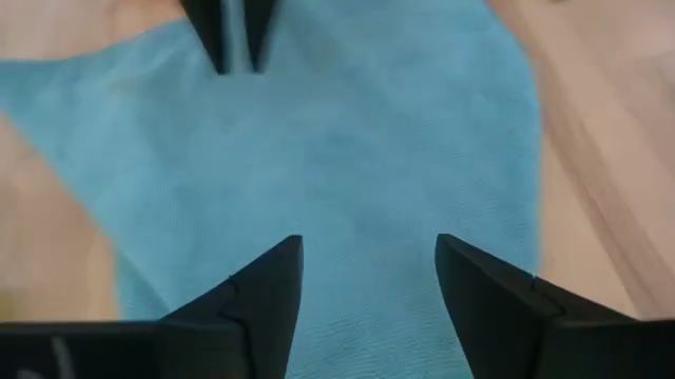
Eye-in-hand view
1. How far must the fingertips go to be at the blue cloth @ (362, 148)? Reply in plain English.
Something like 4.1 inches.
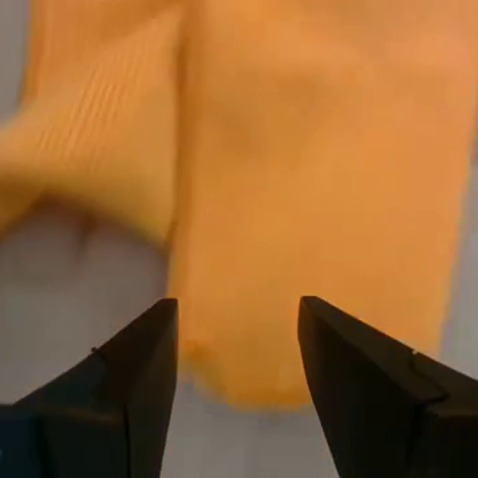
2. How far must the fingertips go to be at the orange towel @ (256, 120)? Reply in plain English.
Something like 2.2 inches.
